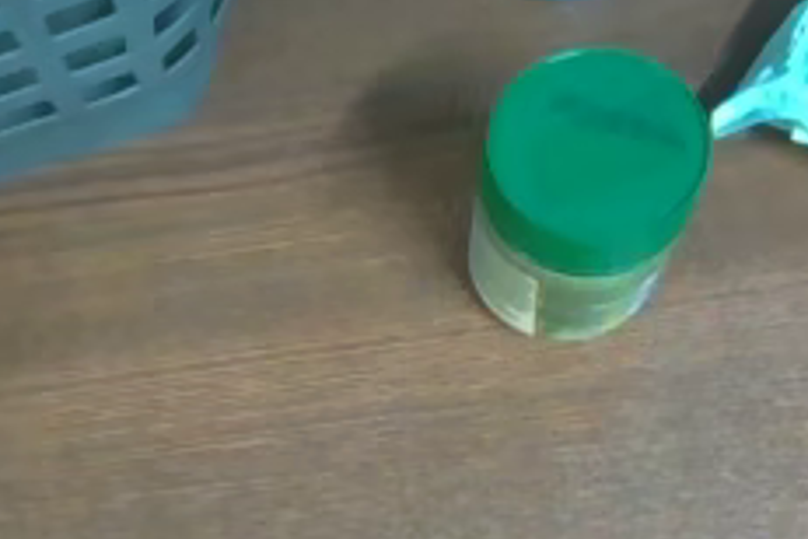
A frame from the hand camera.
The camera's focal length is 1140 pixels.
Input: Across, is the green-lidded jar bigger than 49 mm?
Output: Yes
